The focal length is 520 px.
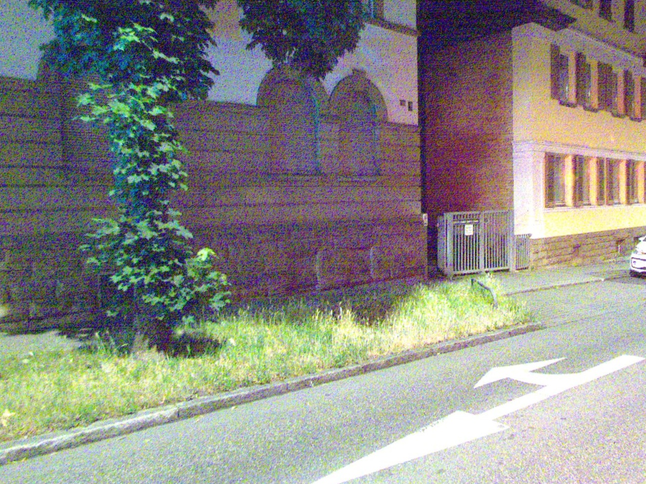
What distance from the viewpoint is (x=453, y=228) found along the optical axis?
479 inches

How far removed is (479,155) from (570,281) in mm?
5106

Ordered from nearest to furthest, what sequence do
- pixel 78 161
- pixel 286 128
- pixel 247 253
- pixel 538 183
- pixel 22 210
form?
pixel 22 210 < pixel 78 161 < pixel 247 253 < pixel 286 128 < pixel 538 183

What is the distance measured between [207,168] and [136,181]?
3.65 meters

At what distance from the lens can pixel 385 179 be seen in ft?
35.2

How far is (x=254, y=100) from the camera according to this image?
8.76 metres

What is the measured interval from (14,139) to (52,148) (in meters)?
0.44

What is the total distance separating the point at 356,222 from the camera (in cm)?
1021

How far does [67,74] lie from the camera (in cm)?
492

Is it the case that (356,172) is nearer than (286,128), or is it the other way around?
(286,128)

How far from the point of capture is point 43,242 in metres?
6.84

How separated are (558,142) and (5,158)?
13940 mm

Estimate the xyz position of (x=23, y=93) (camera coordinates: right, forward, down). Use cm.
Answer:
(-375, 662, -180)

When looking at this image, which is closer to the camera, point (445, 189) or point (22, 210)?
point (22, 210)

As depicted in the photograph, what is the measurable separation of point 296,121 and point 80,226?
160 inches

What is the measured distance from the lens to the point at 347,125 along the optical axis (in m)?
10.2

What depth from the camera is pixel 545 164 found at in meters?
14.7

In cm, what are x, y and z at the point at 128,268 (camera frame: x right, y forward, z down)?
(-177, 482, 23)

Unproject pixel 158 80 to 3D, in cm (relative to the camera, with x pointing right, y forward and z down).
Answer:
(-153, 487, -146)

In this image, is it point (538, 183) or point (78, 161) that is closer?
point (78, 161)

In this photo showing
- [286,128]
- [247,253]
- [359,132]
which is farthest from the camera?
[359,132]

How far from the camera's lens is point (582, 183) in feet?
51.8

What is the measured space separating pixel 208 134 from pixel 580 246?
13.0 meters
